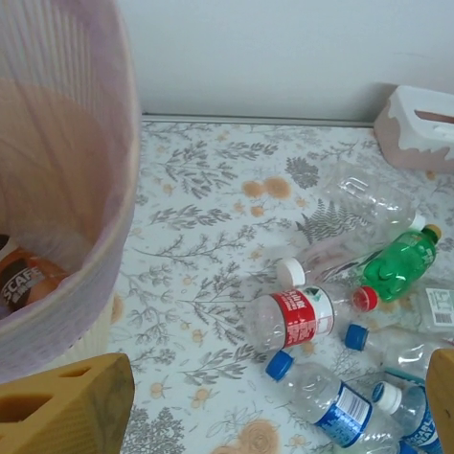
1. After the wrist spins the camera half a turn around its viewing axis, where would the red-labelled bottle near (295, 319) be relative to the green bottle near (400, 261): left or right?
Right
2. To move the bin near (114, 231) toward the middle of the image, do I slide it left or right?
Right
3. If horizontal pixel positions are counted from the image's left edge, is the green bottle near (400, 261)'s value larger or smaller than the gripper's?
Larger
